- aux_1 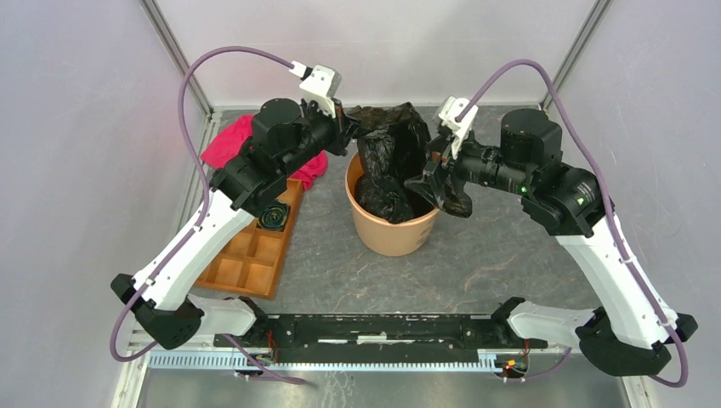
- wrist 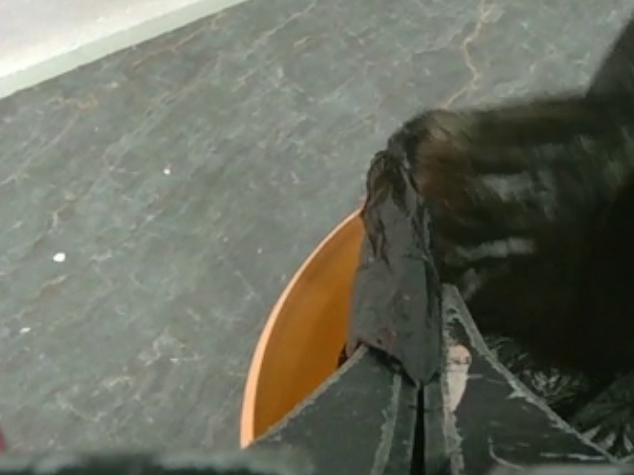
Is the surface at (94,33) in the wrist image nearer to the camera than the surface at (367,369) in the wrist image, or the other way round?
surface at (367,369) in the wrist image
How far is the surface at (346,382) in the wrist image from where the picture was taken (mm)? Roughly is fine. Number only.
100
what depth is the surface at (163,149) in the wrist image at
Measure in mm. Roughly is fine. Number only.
643
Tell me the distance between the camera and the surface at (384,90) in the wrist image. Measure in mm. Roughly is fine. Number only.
678
